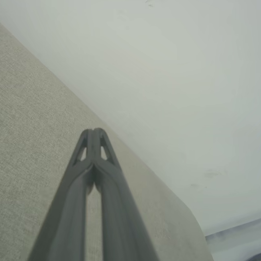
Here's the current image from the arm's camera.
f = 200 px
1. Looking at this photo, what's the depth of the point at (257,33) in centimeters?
56.4 cm
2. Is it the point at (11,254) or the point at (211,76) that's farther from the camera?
The point at (211,76)
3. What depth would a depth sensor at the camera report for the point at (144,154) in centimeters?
80.2 cm
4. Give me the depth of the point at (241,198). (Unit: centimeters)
102.5 cm
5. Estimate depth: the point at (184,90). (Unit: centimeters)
64.6 cm
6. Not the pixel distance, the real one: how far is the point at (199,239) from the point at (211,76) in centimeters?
46.5 cm
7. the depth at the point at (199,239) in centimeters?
55.7 cm
